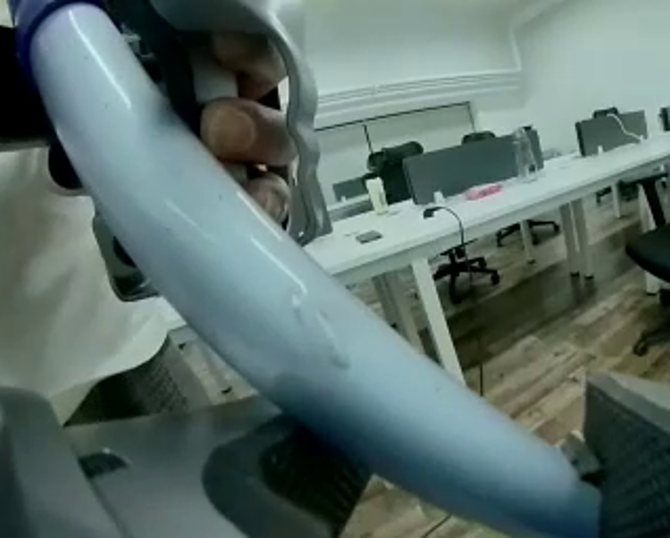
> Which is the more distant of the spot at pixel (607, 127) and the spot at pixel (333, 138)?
Looks like the spot at pixel (333, 138).
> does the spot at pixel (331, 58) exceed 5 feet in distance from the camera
Yes.
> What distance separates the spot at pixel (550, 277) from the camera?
Roughly 6.1 feet.
